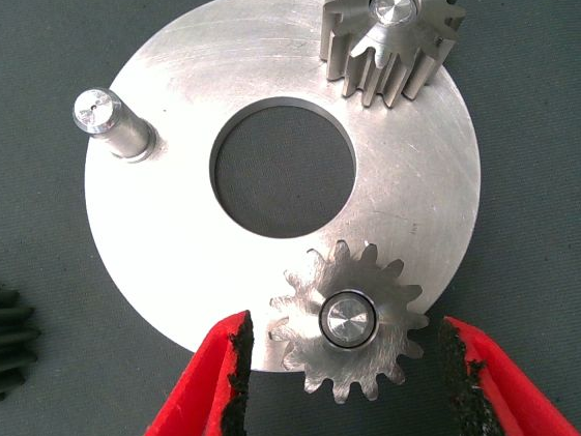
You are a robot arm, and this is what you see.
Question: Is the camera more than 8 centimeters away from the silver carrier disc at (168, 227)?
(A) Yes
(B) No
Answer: A

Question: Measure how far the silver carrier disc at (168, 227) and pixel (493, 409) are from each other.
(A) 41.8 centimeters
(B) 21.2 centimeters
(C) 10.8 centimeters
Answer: C

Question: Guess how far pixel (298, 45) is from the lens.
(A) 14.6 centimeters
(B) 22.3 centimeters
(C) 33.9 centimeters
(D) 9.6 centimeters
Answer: A

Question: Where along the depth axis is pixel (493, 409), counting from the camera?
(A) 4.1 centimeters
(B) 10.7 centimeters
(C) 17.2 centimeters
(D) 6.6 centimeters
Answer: D

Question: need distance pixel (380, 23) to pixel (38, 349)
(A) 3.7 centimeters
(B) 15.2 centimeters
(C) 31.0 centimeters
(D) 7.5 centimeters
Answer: B

